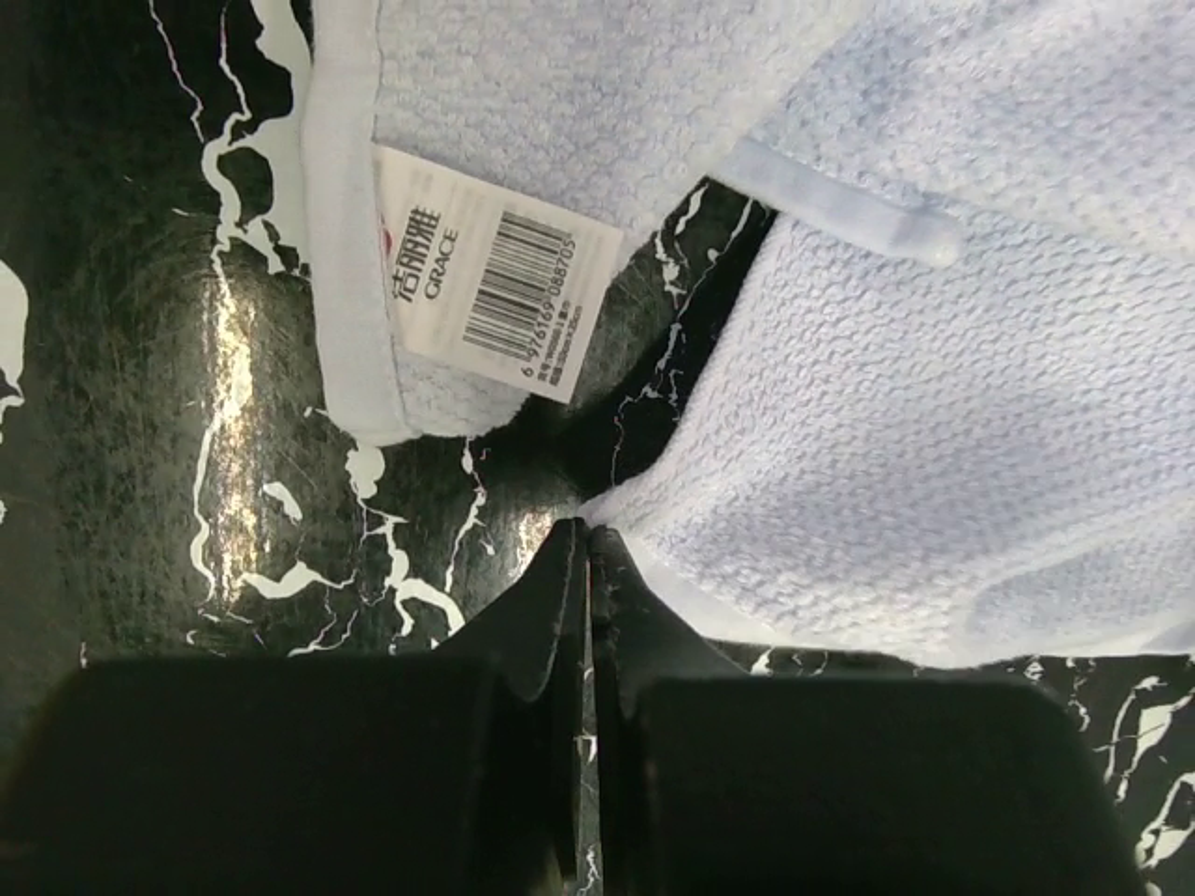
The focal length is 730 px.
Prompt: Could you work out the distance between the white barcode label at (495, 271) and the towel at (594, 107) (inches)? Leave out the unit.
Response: 1.4

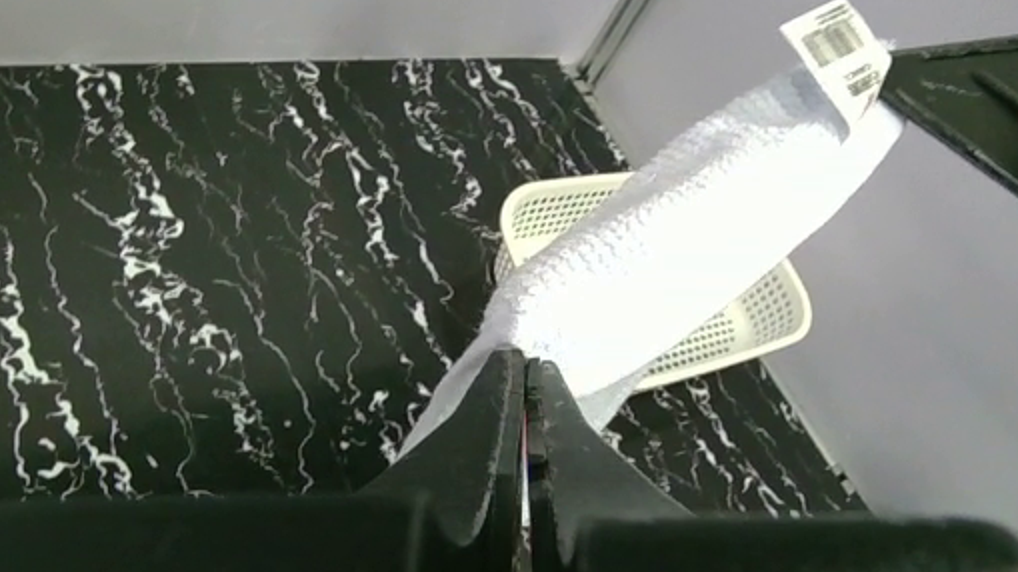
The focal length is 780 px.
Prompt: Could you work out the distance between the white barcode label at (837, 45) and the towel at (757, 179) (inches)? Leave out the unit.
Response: 3.0

